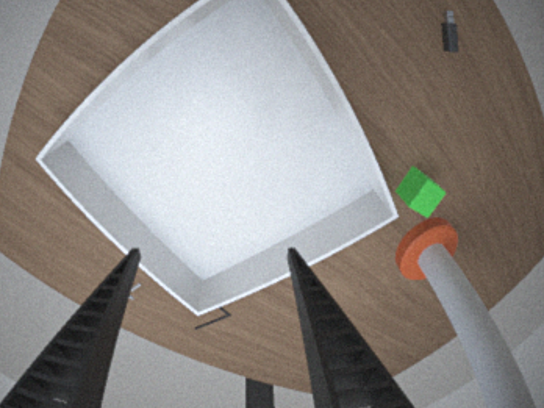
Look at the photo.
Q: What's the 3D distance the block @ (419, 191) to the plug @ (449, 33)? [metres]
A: 0.155 meters
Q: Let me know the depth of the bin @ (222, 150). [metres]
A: 0.249 meters
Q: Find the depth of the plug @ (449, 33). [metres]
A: 0.198 meters
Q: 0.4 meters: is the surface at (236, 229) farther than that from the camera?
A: no
